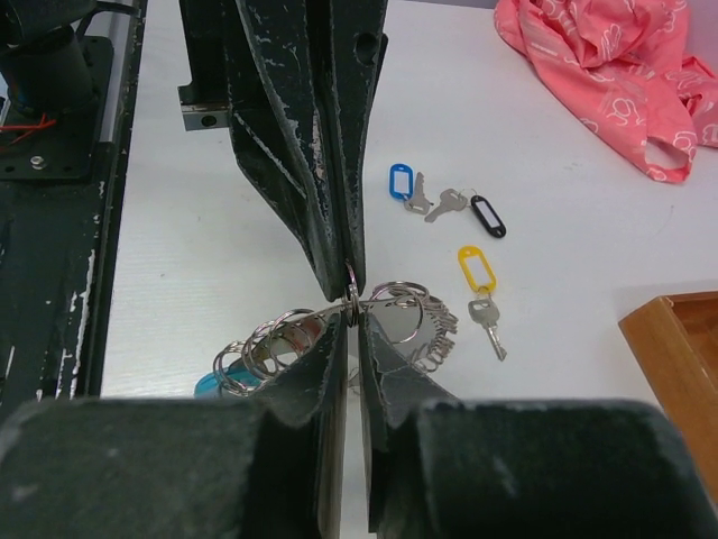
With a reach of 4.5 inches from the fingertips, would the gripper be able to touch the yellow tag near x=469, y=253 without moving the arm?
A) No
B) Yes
A
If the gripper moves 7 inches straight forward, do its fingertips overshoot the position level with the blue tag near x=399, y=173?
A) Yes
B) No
B
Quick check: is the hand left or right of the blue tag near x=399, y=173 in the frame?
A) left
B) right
A
